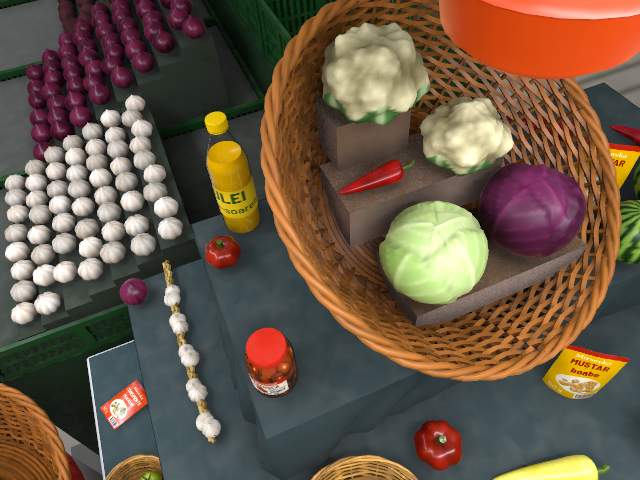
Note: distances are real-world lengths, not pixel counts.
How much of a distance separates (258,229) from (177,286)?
0.223 meters

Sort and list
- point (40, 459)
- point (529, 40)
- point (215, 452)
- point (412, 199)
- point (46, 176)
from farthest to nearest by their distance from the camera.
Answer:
point (46, 176) → point (40, 459) → point (215, 452) → point (412, 199) → point (529, 40)

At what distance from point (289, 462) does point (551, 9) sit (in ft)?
2.340

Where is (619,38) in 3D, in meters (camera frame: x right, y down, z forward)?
(0.166, -0.112, 0.277)

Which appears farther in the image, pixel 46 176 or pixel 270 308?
pixel 46 176

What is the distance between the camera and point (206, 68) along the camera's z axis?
5.422 ft

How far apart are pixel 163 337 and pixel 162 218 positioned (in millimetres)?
387

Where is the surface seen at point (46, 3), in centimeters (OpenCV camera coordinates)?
(-132.0, -114.1, 241.1)

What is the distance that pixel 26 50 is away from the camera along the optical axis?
7.064 feet

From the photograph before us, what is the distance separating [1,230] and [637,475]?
1684 mm

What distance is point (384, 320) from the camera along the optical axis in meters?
0.707

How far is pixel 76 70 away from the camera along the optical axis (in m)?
1.798

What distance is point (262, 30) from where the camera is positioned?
1.583 meters

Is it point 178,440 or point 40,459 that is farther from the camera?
point 40,459

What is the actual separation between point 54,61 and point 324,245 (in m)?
1.672

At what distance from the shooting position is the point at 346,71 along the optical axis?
2.110 ft

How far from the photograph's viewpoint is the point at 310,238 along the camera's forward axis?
2.367 feet

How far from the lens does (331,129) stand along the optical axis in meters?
0.722

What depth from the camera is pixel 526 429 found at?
83.8 centimetres

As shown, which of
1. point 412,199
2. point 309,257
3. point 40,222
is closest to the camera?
point 309,257

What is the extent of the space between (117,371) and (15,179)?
747 millimetres

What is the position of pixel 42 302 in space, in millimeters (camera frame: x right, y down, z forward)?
(-685, 154, 1233)

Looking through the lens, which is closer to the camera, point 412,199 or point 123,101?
point 412,199
